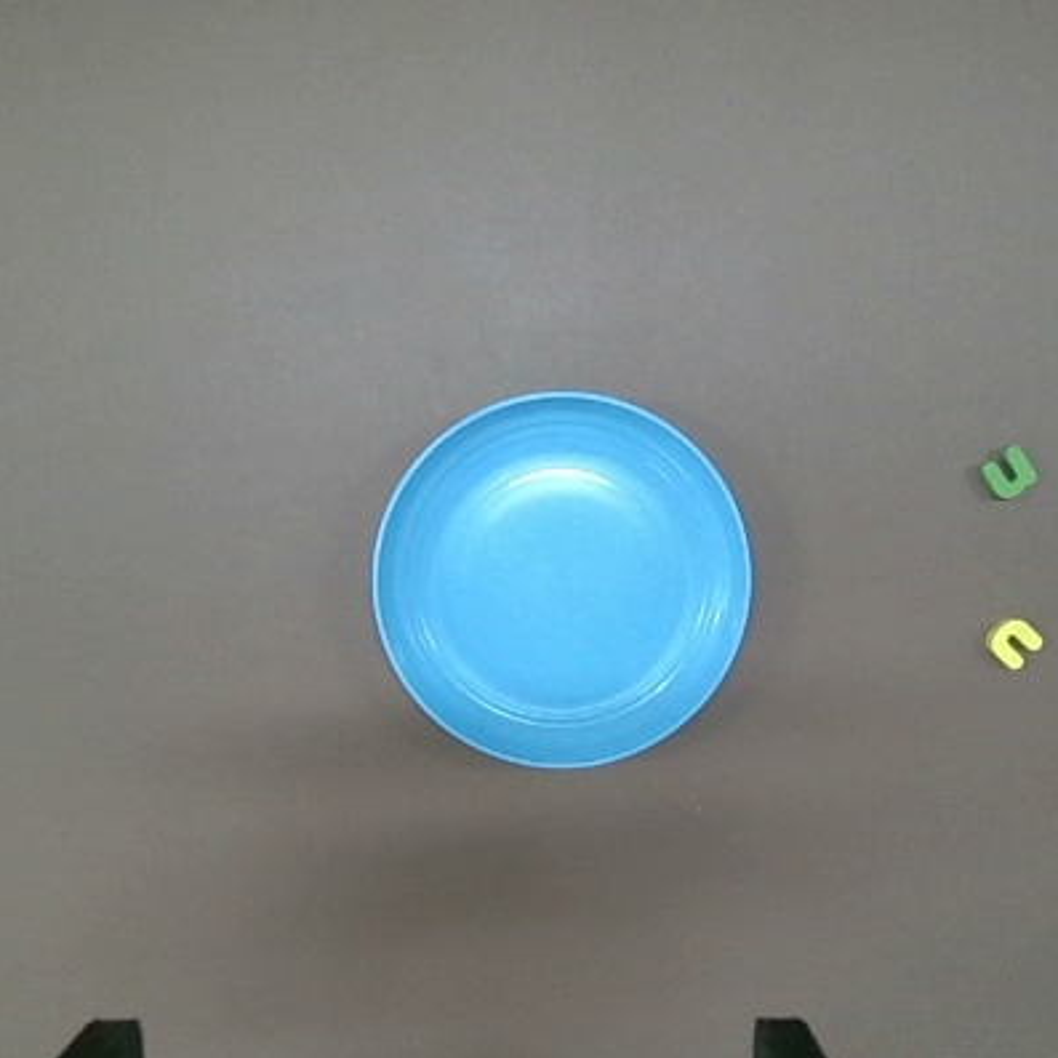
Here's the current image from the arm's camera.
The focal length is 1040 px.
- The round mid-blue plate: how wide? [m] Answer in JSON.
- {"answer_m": 0.196}
